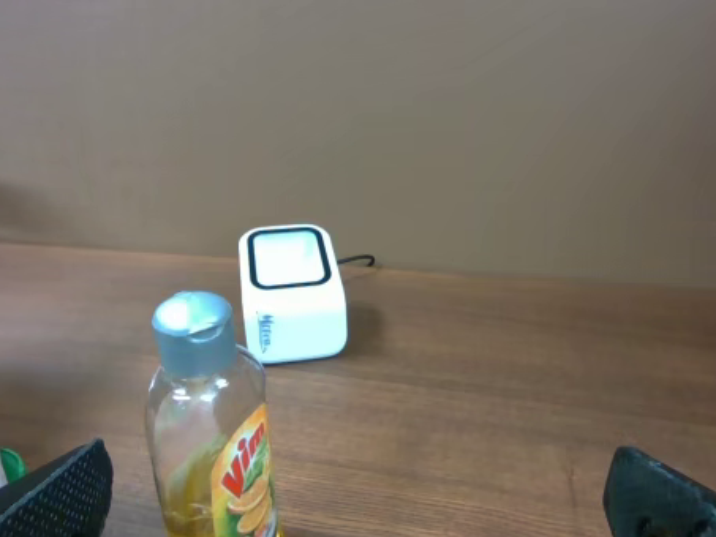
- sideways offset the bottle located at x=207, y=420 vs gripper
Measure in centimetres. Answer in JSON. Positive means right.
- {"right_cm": -6.2}
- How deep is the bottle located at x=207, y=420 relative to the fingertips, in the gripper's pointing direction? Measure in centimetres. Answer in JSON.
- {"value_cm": 9.3}
